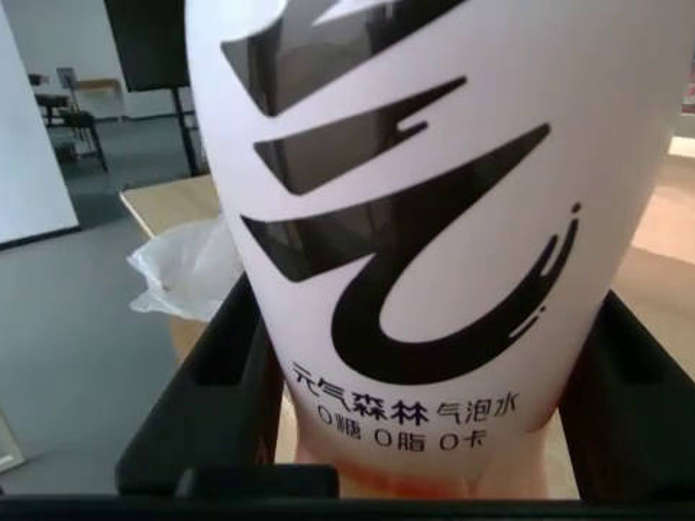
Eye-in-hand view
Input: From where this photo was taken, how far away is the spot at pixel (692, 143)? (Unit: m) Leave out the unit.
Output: 0.406
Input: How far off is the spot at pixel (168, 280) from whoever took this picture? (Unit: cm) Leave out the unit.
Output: 55.6
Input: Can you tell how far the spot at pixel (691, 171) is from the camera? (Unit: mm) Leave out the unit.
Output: 476
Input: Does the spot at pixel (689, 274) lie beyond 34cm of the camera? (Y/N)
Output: Y.
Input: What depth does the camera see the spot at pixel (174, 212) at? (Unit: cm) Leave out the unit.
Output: 94.5
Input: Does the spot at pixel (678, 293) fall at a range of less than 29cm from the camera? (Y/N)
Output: N.
